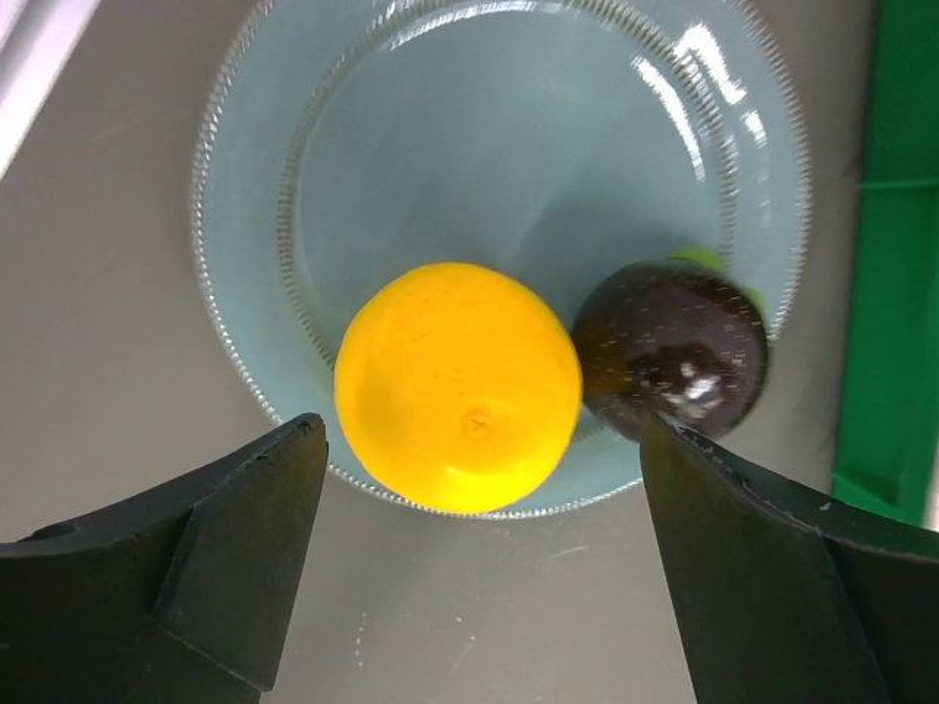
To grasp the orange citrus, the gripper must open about 0.07 m.
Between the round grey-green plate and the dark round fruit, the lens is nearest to the dark round fruit.
